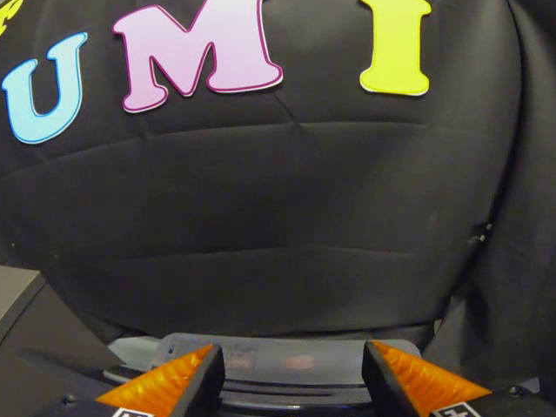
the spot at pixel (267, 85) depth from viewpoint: 53.1cm.
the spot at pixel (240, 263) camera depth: 75.1cm.
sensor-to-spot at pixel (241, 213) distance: 67.7cm.
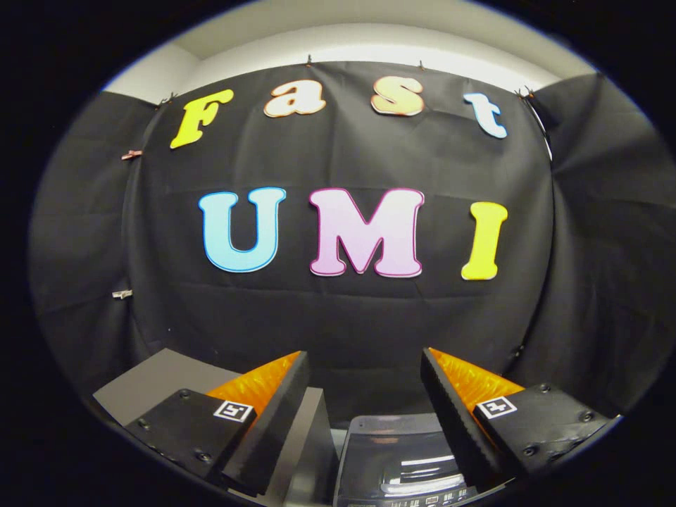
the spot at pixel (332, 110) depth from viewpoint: 65.9cm.
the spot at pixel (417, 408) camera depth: 76.5cm.
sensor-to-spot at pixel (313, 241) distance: 70.8cm.
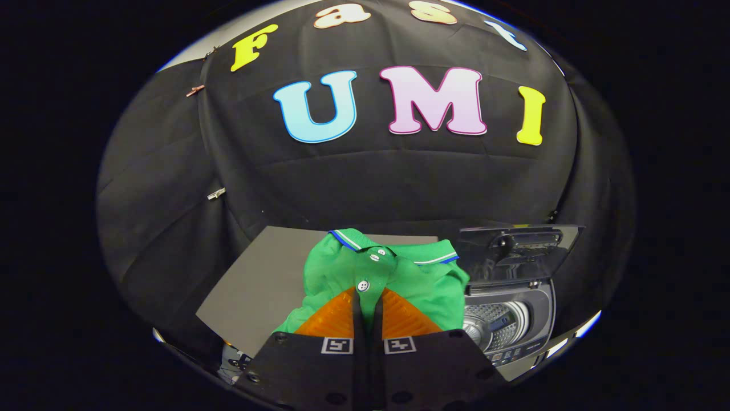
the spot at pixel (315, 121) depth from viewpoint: 59.4cm.
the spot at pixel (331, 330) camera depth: 7.6cm.
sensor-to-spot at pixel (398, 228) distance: 86.8cm.
